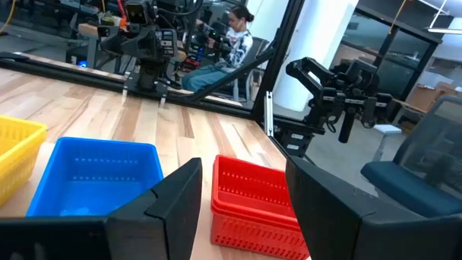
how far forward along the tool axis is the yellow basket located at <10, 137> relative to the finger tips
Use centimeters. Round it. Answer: 18 cm
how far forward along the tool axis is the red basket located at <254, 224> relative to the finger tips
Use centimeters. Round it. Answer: 13 cm
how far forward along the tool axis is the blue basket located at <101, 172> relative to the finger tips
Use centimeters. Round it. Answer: 18 cm
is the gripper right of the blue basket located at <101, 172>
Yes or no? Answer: yes
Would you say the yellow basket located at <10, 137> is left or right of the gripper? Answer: left
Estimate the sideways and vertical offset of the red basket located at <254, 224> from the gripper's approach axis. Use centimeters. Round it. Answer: 3 cm right / 15 cm down
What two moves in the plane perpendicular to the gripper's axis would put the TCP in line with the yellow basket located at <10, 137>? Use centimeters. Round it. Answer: 27 cm left / 6 cm down
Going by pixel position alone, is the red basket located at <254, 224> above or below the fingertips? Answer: below
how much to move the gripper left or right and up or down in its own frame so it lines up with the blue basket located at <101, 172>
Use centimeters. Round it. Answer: 17 cm left / 11 cm down
